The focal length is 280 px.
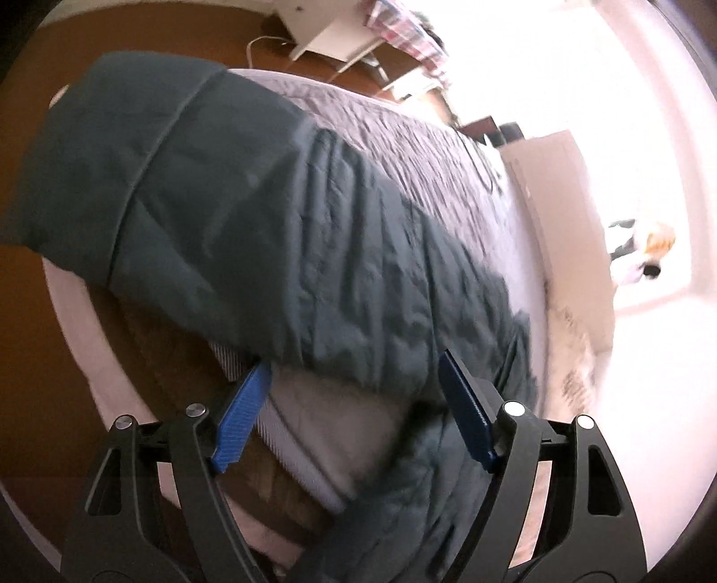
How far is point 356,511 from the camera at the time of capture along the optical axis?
11.2cm

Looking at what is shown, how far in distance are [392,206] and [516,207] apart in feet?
4.575

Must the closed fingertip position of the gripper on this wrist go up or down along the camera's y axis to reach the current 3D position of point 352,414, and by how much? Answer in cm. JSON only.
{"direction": "down", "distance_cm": 4.6}

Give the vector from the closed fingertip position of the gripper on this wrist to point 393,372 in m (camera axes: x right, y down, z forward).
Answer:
(0.023, 0.014, 0.019)

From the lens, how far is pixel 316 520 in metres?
0.123

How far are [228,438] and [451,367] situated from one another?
0.086 meters

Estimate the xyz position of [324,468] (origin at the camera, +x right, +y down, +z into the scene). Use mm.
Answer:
(-18, 109, 138)

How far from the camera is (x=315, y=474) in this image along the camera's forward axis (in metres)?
0.131

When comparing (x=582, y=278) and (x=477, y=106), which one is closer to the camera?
(x=582, y=278)

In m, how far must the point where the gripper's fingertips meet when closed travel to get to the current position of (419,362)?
0.054

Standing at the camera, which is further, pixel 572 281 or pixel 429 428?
pixel 572 281

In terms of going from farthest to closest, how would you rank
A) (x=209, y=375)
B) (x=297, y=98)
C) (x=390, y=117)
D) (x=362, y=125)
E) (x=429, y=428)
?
(x=390, y=117)
(x=362, y=125)
(x=297, y=98)
(x=429, y=428)
(x=209, y=375)

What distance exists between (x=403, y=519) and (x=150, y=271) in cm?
18.0

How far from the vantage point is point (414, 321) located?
6.57 inches

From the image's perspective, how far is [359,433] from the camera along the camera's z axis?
162mm

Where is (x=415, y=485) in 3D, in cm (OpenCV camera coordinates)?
(3.7, 11.9, 13.0)

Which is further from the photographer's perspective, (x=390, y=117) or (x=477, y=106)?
(x=477, y=106)

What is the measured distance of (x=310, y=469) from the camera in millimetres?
130

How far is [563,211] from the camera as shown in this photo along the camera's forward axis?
1.440 meters

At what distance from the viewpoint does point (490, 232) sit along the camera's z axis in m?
0.564

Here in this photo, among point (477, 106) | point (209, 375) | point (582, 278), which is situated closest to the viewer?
point (209, 375)

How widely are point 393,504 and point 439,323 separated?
13.0cm

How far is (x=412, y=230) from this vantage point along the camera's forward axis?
210 millimetres

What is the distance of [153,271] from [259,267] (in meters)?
0.042

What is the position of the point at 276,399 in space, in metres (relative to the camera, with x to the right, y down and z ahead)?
(-0.040, 0.058, 0.129)

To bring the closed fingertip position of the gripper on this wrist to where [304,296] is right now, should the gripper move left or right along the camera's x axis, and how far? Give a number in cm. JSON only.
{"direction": "left", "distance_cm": 2.2}

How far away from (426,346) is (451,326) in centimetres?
4.4
